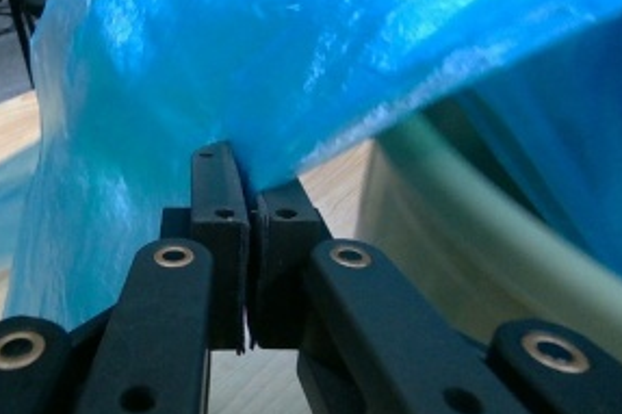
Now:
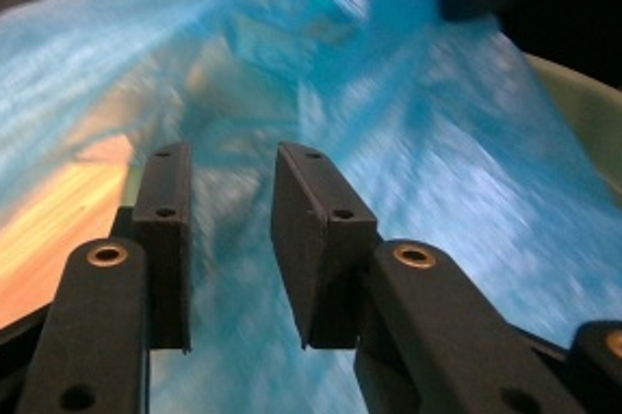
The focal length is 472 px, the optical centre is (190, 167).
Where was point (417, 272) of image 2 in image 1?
on the gripper
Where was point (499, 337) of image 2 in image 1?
on the gripper
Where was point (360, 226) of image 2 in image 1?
on the gripper
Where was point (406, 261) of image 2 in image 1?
on the gripper
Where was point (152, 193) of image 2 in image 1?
on the gripper
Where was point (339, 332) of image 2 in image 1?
on the gripper
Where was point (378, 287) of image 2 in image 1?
on the gripper
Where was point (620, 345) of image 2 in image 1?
on the gripper
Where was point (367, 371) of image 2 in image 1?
on the gripper
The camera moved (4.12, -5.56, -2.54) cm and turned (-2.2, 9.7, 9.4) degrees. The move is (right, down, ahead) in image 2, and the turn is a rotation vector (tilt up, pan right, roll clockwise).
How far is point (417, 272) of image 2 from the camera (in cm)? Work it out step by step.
Match in image 1: it moves with the camera, so can't triangulate
Depth by eye ≈ 6.7 cm
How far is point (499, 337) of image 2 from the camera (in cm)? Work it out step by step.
Match in image 1: it moves with the camera, so can't triangulate
Depth by eye ≈ 5.5 cm
